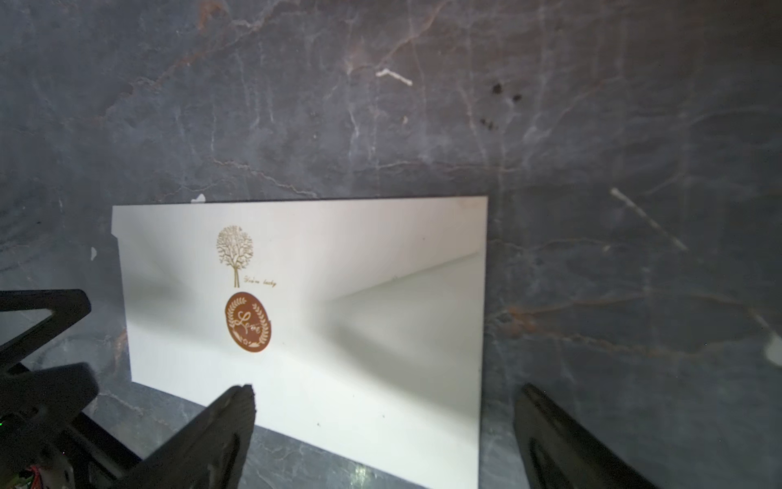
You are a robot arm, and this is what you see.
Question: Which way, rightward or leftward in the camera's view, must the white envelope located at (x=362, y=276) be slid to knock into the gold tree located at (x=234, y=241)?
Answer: leftward

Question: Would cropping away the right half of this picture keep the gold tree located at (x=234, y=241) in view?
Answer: yes

